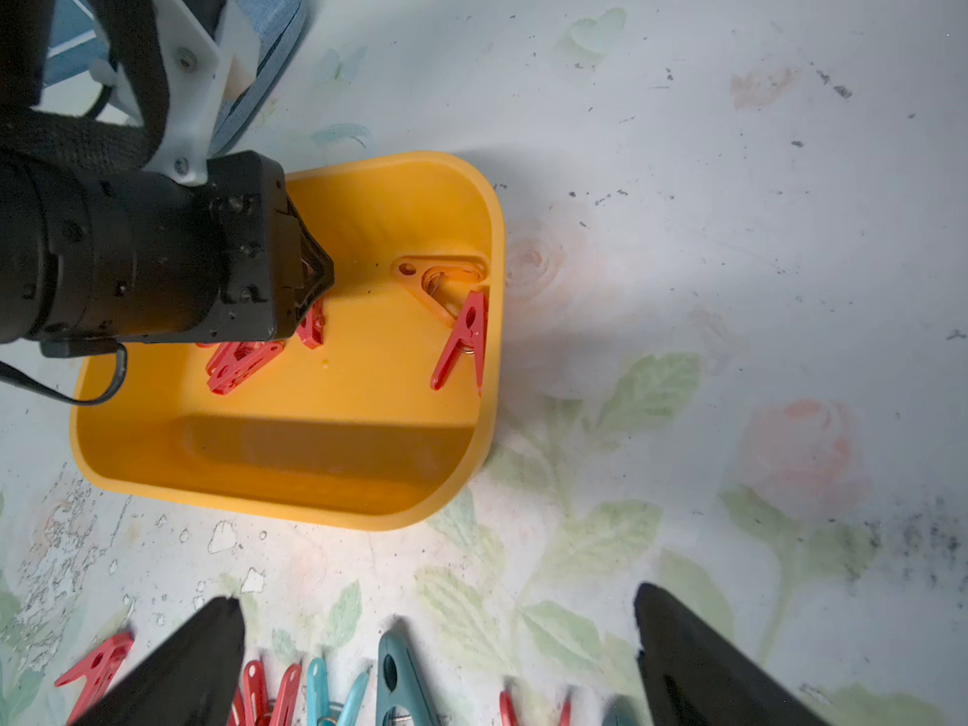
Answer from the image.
left or right to line up w/ the red clothespin located at (x=101, y=663)?
Answer: left
Going 0.06 metres along the direction the fingers point: short of the red clothespin located at (x=101, y=663) still? True or false?
Answer: true
up/down in my cam frame to face the red clothespin located at (x=101, y=663)
Answer: down
